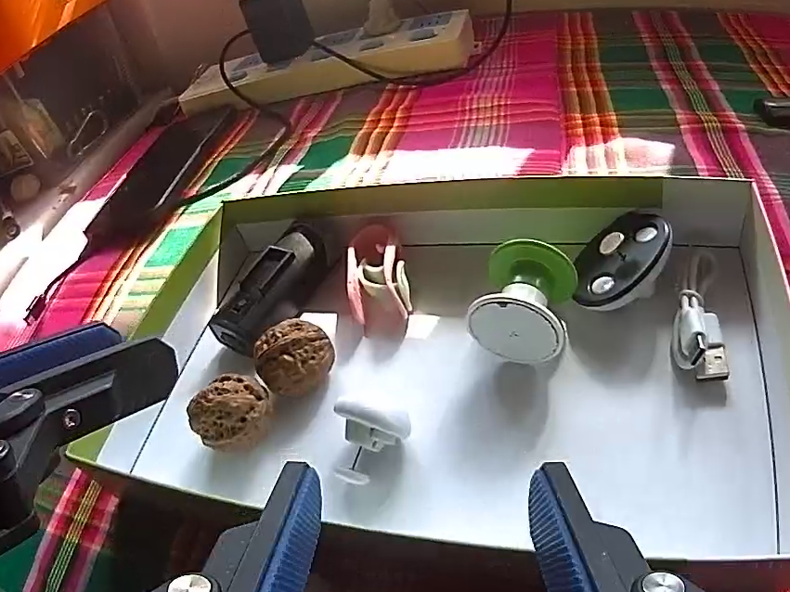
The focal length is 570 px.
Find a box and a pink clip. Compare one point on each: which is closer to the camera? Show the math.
Box: at (709, 472), depth ≈ 15.9 cm
Pink clip: at (379, 292), depth ≈ 23.1 cm
Compare the depths: 15.9 < 23.1
Closer: box
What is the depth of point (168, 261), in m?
0.311
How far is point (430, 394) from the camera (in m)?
0.205
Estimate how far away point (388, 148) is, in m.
0.328
